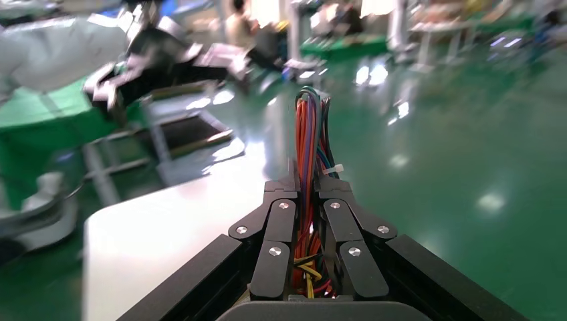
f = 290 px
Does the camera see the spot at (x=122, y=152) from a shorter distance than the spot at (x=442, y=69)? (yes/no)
yes
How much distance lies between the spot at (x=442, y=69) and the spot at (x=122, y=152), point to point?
roughly 472cm
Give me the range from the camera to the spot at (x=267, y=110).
roughly 356cm
